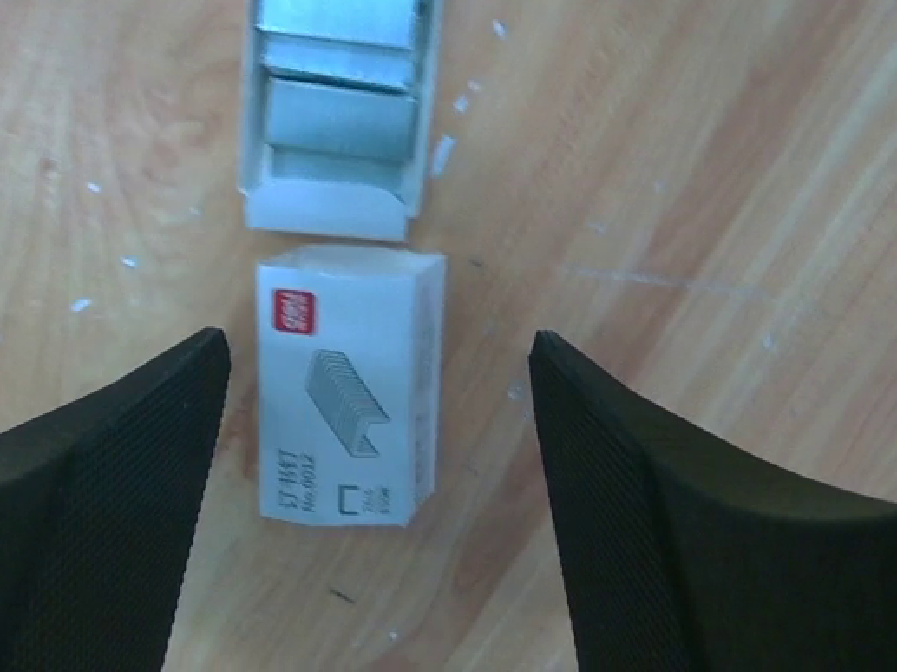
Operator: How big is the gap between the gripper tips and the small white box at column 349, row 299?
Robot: 0.7 inches
